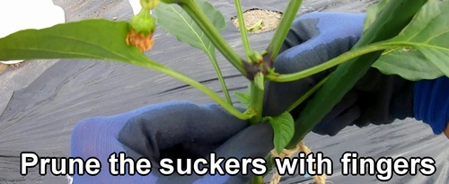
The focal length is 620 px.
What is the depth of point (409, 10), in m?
0.407
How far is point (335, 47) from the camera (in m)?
0.543
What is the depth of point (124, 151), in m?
0.502
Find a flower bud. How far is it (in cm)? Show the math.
Pixel: (141, 30)
Edges: (140, 50), (141, 1)
Span in pixels = sqrt((141 - 140)^2 + (50 - 1)^2) = 49 px
Physical span ≈ 3.0 cm
Distance = focal length * physical span / span in pixels = 620 * 3.0 / 49 = 38.0 cm
